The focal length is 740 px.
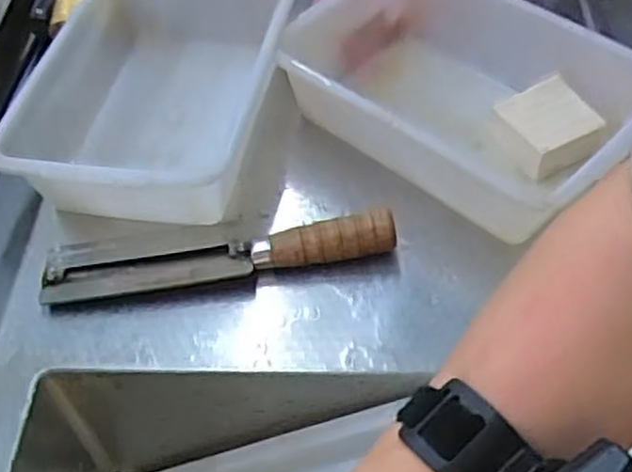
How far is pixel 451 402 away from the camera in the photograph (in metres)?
0.308

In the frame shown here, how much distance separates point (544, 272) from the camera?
0.316 meters

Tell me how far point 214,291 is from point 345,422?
13.7 centimetres

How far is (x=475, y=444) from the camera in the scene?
11.60 inches

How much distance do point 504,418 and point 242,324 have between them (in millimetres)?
267

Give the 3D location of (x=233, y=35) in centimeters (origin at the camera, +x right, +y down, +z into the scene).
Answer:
(-8.2, -19.7, 72.2)

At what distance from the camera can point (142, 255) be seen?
0.565 m

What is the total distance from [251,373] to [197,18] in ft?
1.230

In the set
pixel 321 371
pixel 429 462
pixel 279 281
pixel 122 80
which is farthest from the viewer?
pixel 122 80

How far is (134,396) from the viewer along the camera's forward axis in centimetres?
53.3

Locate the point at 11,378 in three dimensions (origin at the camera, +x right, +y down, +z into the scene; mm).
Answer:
(-212, 99, 504)

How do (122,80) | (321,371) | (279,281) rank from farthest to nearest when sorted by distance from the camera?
(122,80) > (279,281) > (321,371)

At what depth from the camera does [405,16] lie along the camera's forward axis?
2.234 feet

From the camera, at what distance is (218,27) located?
71.8 cm

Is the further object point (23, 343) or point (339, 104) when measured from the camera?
point (339, 104)

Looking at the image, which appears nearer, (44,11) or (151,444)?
(151,444)

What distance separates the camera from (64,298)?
533 millimetres

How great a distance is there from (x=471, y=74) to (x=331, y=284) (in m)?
0.272

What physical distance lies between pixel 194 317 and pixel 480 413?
0.286 m

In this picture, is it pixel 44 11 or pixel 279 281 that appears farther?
pixel 44 11

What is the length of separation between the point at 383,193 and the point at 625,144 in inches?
7.14

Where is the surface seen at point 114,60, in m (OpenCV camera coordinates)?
(-0.190, -0.165, 0.687)

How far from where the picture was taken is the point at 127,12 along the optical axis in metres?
0.702
